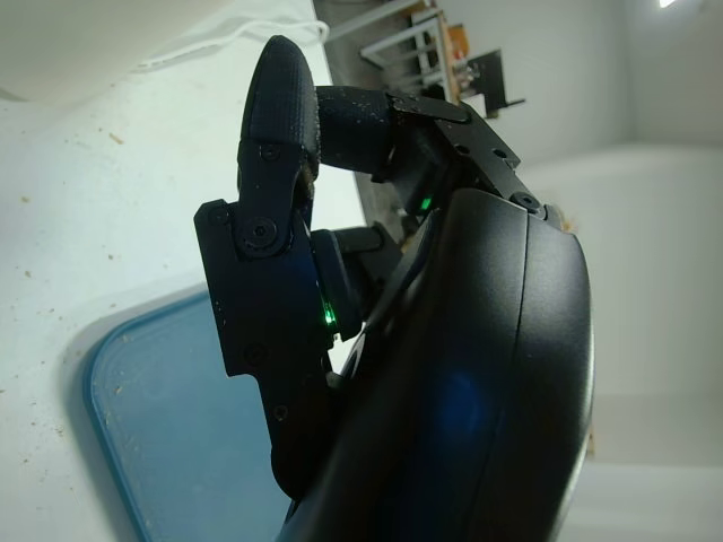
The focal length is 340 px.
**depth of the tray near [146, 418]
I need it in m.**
About 0.205 meters.

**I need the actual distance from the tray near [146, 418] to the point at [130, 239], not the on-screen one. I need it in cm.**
Somewhere around 11.1 centimeters.

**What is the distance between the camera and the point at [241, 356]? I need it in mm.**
The camera is 67 millimeters from the point at [241, 356].

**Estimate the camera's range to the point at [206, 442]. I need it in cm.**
About 23.7 centimeters.

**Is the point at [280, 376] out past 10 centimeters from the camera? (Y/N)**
N.

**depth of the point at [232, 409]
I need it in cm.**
Roughly 26.2 centimeters.

